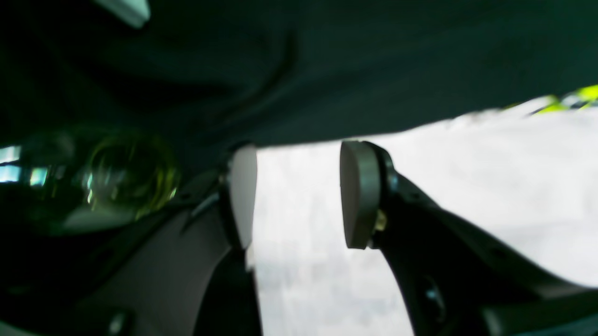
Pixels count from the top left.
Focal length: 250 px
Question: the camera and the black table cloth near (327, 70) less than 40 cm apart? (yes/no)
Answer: yes

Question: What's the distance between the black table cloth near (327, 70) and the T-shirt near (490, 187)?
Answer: approx. 16.7 cm

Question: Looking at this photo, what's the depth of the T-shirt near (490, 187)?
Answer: approx. 20.1 cm

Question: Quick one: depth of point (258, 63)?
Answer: approx. 24.4 cm

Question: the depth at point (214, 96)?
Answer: approx. 25.5 cm

